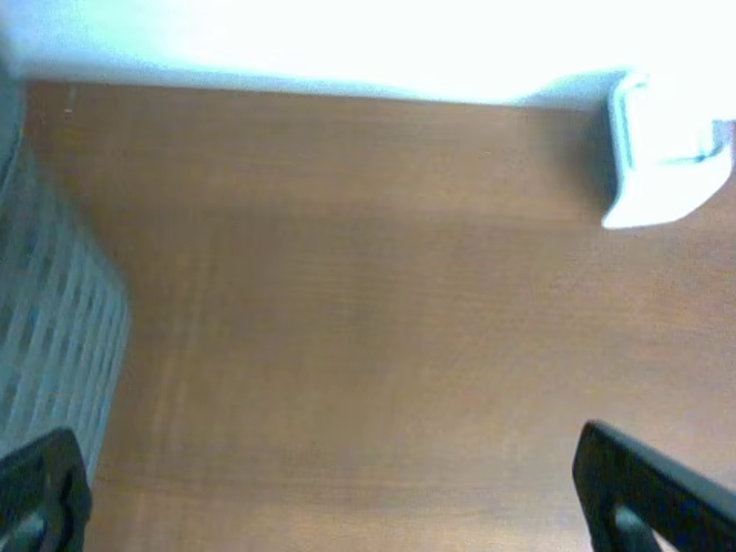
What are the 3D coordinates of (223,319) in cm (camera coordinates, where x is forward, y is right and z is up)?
(45.3, -13.5, -4.1)

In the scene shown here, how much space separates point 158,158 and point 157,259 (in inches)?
4.51

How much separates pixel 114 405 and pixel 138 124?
0.294m

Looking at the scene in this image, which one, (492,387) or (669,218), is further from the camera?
(669,218)

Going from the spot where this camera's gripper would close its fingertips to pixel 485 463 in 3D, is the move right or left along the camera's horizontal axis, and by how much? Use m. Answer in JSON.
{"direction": "right", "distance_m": 0.106}

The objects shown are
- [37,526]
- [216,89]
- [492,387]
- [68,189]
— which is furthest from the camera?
[216,89]

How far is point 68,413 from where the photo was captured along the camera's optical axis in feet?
1.080

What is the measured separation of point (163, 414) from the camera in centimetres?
42.1

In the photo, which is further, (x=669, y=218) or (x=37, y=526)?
(x=669, y=218)

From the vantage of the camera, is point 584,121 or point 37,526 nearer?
point 37,526

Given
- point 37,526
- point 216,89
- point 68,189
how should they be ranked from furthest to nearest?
point 216,89 → point 68,189 → point 37,526

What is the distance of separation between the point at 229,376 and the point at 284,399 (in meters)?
0.054

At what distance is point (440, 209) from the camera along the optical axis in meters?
0.506

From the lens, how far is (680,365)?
0.467m

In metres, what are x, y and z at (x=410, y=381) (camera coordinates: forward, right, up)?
(0.445, 0.036, -0.093)

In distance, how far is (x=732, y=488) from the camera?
0.434 meters

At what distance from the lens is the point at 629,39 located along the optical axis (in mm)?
494

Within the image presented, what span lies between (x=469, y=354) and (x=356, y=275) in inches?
5.01

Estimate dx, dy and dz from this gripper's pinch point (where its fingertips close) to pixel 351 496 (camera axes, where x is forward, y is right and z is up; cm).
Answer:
(31.5, -0.6, -14.8)

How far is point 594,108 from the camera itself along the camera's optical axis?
55.9 centimetres

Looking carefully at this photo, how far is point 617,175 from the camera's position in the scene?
53.0 centimetres

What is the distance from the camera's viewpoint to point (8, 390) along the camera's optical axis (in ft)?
0.809

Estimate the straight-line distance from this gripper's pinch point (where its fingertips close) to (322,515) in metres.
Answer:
0.350

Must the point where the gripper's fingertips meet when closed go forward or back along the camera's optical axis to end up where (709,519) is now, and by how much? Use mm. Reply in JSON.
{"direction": "back", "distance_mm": 30}

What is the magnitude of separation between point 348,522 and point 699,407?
323 mm

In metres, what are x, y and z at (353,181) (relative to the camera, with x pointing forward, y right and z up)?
(0.510, -0.016, 0.096)

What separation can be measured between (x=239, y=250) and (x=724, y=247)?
0.476 meters
